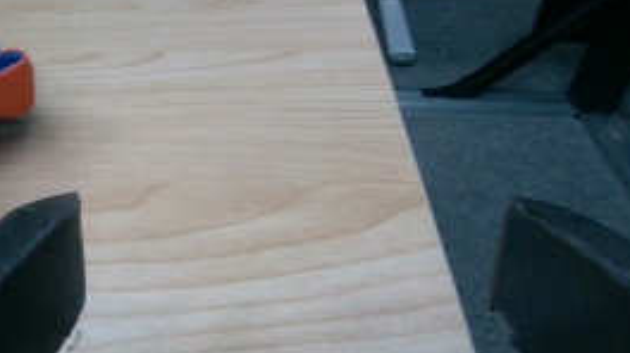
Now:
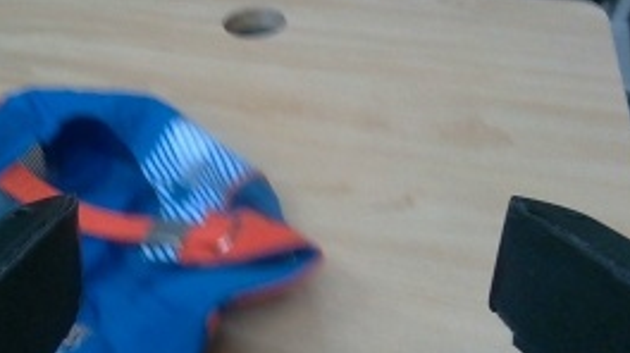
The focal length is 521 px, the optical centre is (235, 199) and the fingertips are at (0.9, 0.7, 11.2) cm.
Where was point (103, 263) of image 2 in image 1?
out of view
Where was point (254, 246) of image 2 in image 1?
out of view
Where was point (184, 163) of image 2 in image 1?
out of view
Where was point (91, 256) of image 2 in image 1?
out of view
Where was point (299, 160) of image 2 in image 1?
[46, 43]
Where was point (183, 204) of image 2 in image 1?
out of view
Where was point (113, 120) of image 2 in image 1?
out of view
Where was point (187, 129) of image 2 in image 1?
out of view
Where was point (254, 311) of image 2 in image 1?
out of view
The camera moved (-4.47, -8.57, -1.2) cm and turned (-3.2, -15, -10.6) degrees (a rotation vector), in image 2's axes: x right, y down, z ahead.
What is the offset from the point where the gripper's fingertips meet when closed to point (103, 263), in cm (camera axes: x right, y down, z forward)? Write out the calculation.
Same point in image 1: out of view, so can't triangulate
Depth ≈ 23.1 cm
Right of the camera = (x − centre x) × depth ÷ focal length = (103 − 235) × 23.1 ÷ 521 = -5.9 cm
Down from the camera = (y − centre y) × depth ÷ focal length = (263 − 199) × 23.1 ÷ 521 = 2.8 cm
From the fingertips = (right, down, depth) − fingertips = (-5.9, 2.8, 23.1) − (0.9, 0.7, 11.2) = (-6.8, 2.1, 11.9) cm
Between the fingers? no
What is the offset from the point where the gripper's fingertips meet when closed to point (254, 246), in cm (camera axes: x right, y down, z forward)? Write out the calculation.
Same point in image 1: out of view, so can't triangulate
Depth ≈ 20.7 cm
Right of the camera = (x − centre x) × depth ÷ focal length = (254 − 235) × 20.7 ÷ 521 = 0.8 cm
Down from the camera = (y − centre y) × depth ÷ focal length = (246 − 199) × 20.7 ÷ 521 = 1.9 cm
From the fingertips = (right, down, depth) − fingertips = (0.8, 1.9, 20.7) − (0.9, 0.7, 11.2) = (-0.1, 1.2, 9.5) cm
Between the fingers? no
